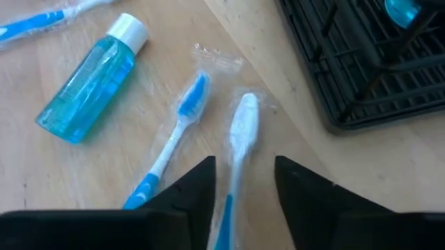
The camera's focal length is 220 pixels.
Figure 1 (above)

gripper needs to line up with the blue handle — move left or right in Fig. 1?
Left.
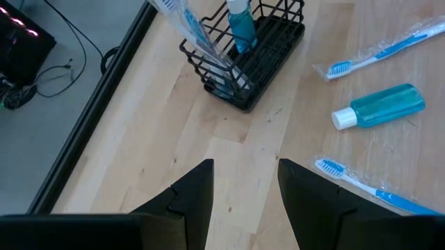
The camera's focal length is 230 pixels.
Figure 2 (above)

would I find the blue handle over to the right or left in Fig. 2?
Right.
